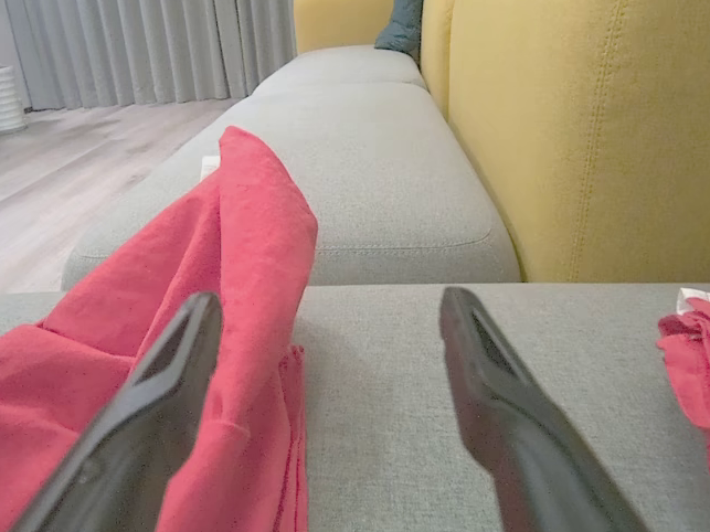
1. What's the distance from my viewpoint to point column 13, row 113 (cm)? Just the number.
310.6
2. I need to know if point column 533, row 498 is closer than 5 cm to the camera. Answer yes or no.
No.
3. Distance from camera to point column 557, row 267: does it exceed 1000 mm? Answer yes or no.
No.
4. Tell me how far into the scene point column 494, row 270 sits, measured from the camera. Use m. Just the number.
0.625
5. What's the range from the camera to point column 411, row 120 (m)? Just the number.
1.071
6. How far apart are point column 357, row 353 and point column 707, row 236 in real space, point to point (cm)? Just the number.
37.8
